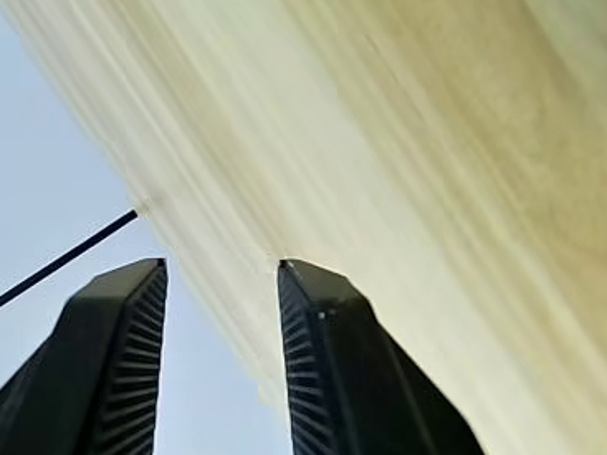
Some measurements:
Of the spot at pixel 417,378 and the spot at pixel 520,158, the one nearer the lens is the spot at pixel 417,378.
The spot at pixel 429,270 and the tabletop @ 497,73 differ in depth, and the closer of them is the tabletop @ 497,73.
The Euclidean distance from the tabletop @ 497,73 to the spot at pixel 429,270 measures 66 mm.
The spot at pixel 559,244 lies at roughly 107 mm from the camera.
As the crow flies, the spot at pixel 546,242 to the spot at pixel 564,143 is 24 mm.
The photo places the spot at pixel 564,143 at a depth of 93 mm.
The spot at pixel 546,242 appears at a camera distance of 109 mm.
The distance between the lens and the spot at pixel 401,95 is 120 mm.
